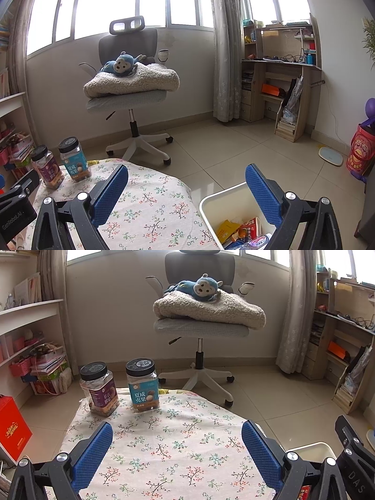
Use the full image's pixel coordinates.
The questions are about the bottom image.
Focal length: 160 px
Tell me how wide the blue-label jar at <143, 386> is.
=> about 9cm
Now determine: the purple-label jar at <99, 389> or the floral tablecloth at <170, 456>, which is farther from the camera?
=> the purple-label jar
The grey office chair at <201, 331> or the blue-label jar at <143, 386>, farther from camera?
=> the grey office chair
